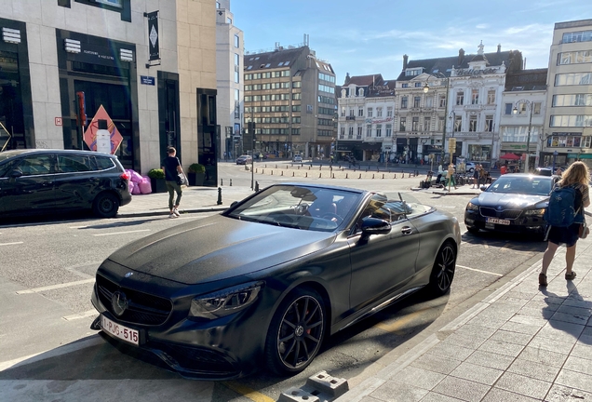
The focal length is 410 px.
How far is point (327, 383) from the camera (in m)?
2.94
